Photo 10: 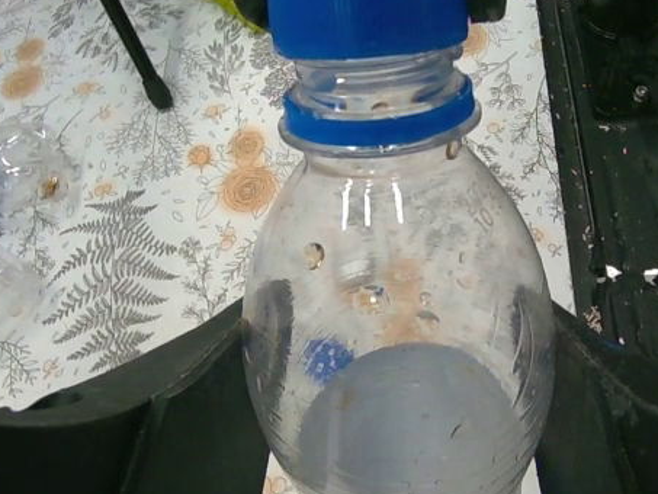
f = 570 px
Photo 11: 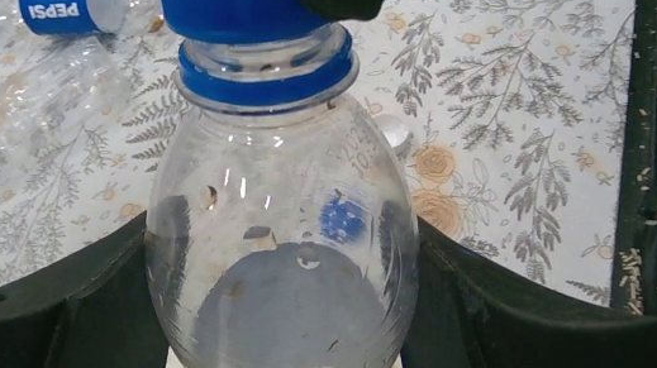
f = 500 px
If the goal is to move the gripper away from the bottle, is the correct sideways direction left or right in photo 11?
right

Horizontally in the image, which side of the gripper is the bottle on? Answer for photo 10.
left

